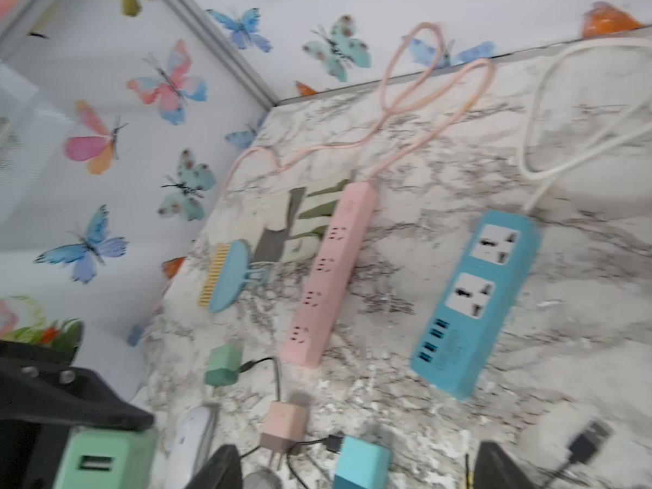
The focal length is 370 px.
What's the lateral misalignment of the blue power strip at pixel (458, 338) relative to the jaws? 0.092 m right
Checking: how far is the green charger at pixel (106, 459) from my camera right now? 0.143 m
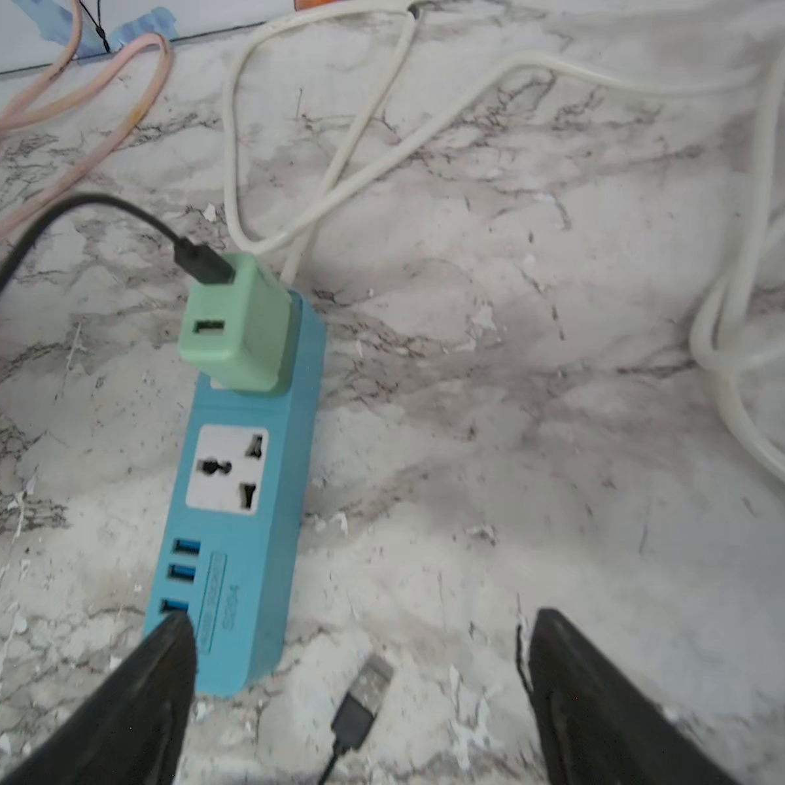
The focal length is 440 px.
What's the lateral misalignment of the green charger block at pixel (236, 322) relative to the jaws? 0.041 m left
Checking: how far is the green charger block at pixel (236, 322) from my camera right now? 0.154 m
